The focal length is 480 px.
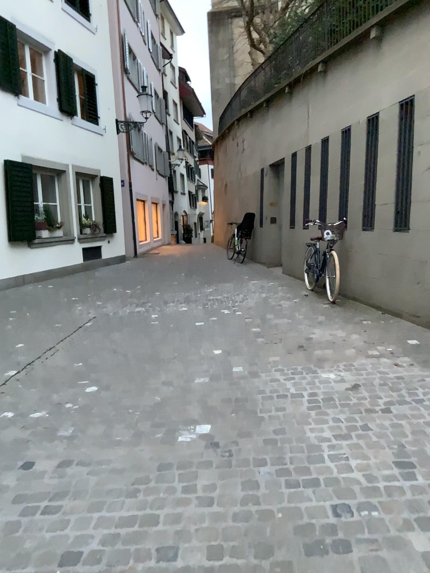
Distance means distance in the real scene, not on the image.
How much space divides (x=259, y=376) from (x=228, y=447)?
1140 millimetres

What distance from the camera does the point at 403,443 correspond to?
8.24 feet

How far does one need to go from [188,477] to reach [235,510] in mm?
363

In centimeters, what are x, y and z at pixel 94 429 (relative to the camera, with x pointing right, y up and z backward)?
(-74, -92, -294)

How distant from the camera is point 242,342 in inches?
183

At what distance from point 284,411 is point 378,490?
3.10 ft

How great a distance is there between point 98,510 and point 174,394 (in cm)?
136

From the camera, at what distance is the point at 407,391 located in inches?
124

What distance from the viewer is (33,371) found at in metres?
4.15

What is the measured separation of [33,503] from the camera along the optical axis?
7.25ft

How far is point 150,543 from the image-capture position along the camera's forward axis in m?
1.90

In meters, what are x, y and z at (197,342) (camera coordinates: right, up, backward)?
(-0.17, -0.62, -4.76)

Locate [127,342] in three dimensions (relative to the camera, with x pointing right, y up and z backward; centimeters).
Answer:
(-89, -64, -492)

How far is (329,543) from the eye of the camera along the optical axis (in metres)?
1.83

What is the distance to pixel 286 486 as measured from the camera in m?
2.21

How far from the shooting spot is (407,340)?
4207 millimetres

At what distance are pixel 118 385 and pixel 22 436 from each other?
915 millimetres
